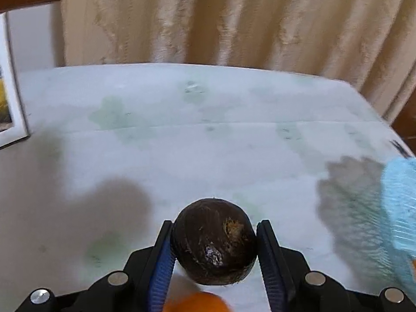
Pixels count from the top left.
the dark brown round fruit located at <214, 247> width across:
35 millimeters
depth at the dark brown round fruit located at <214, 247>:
101 millimeters
